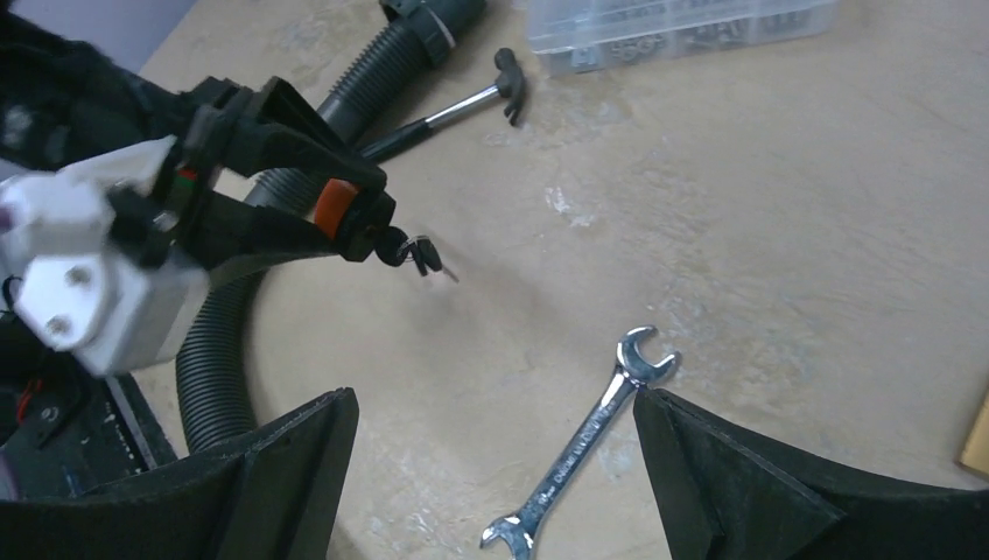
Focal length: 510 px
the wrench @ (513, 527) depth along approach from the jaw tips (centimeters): 4
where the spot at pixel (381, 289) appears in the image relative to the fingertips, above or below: above
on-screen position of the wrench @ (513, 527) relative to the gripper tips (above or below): below
